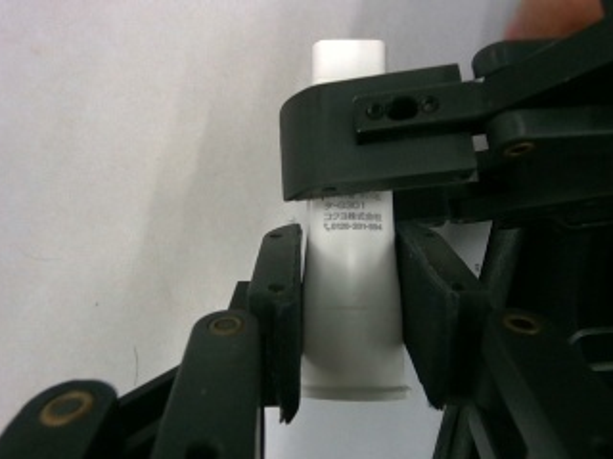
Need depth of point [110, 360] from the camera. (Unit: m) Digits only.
0.152

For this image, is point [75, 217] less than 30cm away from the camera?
yes

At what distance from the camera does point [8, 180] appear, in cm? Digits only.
14.7

